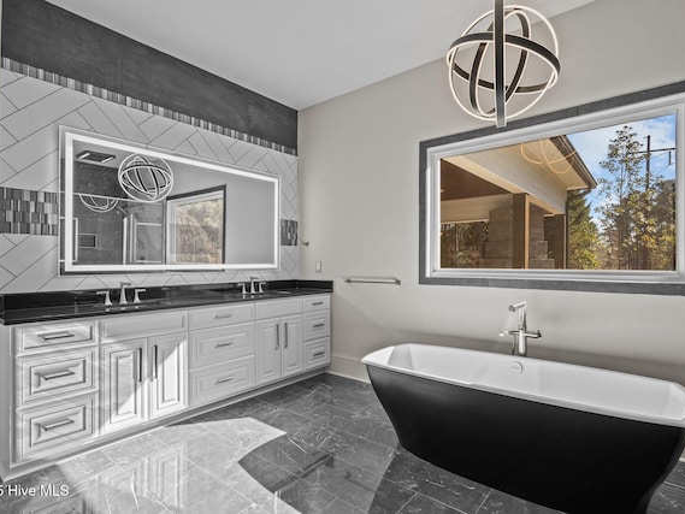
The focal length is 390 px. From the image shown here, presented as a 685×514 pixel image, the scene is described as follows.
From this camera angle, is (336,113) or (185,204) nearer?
(185,204)

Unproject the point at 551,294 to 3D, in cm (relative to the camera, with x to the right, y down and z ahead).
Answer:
(147, 26, 275)

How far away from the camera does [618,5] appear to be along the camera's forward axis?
8.16ft

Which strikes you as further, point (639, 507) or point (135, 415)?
point (135, 415)

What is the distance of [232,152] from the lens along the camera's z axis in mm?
3726

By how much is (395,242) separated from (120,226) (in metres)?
2.24

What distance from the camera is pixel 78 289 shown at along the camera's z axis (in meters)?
2.71

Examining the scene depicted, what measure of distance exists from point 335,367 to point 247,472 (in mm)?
1945

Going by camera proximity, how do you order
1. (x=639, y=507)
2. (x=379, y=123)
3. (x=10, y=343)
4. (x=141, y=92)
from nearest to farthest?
(x=639, y=507) → (x=10, y=343) → (x=141, y=92) → (x=379, y=123)

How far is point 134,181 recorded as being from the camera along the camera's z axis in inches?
119

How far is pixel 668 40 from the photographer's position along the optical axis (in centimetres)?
232

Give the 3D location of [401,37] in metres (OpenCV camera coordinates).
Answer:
(0.45, -1.68, 3.02)

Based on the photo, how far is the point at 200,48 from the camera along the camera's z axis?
317cm

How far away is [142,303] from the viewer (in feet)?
9.38

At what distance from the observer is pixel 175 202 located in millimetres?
3262

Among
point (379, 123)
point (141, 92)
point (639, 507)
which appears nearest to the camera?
point (639, 507)

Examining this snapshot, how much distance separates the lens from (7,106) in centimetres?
243

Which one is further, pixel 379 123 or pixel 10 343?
pixel 379 123

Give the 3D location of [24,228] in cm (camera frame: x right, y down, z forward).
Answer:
(-200, -18, 248)

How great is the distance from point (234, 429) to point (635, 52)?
3.54 m

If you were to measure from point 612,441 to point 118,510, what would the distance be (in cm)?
220

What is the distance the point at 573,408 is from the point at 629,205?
1573mm

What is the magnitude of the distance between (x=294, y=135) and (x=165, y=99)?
1.46m
